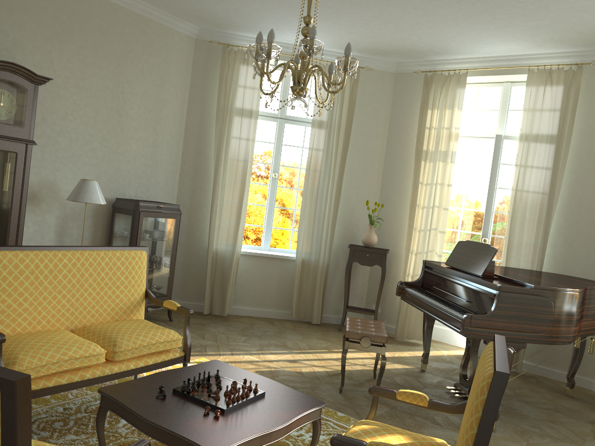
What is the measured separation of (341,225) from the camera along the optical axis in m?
7.00

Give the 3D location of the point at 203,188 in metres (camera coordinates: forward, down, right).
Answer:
(6.69, -0.45, -1.22)

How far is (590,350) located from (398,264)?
2542mm

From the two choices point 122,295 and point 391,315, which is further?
point 391,315

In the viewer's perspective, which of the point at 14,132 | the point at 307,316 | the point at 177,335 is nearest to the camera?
the point at 177,335

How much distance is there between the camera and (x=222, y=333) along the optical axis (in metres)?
5.86

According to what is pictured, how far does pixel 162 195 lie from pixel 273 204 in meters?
1.51

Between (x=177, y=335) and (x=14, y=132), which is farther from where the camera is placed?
(x=14, y=132)

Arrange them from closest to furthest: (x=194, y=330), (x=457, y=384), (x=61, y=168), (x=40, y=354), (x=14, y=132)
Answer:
(x=40, y=354) < (x=14, y=132) < (x=457, y=384) < (x=61, y=168) < (x=194, y=330)

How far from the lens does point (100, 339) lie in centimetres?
337

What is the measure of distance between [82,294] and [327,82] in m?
2.21

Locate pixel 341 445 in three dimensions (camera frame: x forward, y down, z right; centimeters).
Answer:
(201, 87, 17)

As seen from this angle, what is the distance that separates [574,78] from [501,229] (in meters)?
1.84

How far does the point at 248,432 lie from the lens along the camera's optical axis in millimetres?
2409

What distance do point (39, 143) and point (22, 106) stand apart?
710 mm

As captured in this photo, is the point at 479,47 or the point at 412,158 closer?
the point at 479,47

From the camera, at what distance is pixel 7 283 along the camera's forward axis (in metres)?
3.18

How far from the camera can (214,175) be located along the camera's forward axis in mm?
6484

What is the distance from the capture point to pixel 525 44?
221 inches

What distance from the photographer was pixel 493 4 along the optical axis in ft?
15.4

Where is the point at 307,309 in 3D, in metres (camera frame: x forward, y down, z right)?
(6.86, 1.16, 0.14)

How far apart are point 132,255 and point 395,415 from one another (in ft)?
7.94

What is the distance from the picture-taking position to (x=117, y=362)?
3314mm
